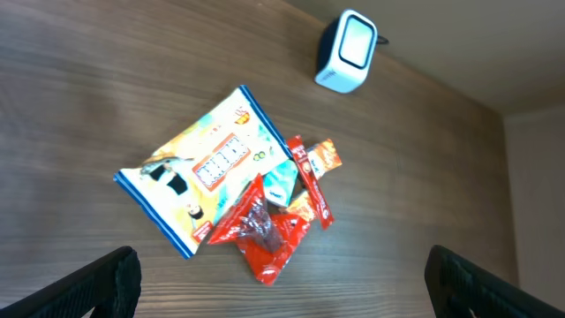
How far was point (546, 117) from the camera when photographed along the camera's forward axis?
88.0cm

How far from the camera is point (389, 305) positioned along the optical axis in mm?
562

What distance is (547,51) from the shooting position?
0.651 m

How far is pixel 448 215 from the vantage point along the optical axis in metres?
0.704

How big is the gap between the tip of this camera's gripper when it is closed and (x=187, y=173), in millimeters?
299

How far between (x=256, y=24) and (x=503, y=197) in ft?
2.881

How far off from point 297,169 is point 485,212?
655 millimetres

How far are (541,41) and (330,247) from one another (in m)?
0.646

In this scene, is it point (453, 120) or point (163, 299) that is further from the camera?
point (453, 120)

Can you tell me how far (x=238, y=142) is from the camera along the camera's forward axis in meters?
0.401

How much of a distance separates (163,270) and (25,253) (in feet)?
0.475

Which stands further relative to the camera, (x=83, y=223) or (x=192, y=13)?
(x=192, y=13)

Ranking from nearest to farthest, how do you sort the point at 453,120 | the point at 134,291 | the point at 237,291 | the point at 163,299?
1. the point at 134,291
2. the point at 163,299
3. the point at 237,291
4. the point at 453,120

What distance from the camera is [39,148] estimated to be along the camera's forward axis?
0.323 metres

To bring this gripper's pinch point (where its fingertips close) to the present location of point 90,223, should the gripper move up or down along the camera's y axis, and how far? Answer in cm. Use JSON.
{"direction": "down", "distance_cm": 4.2}

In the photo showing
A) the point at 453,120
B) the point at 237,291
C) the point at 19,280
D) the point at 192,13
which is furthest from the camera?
the point at 453,120

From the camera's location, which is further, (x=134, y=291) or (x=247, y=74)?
(x=247, y=74)

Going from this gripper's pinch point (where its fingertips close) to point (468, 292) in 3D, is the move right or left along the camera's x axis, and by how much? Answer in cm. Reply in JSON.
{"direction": "right", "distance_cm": 4.9}

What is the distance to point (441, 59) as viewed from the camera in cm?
70.3

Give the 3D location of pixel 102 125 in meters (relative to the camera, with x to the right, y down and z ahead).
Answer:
(-0.227, -0.043, 0.358)

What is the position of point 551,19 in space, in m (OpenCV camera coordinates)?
(0.530, -0.277, 0.563)

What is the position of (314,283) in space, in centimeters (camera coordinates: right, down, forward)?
(5.3, 20.7, 48.1)

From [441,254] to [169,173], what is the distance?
0.325 m

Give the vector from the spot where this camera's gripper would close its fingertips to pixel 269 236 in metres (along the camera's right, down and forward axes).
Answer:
(-0.017, 0.068, 0.289)

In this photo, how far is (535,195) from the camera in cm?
85.4

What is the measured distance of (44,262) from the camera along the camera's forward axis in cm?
31.1

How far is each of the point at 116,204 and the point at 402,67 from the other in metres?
0.663
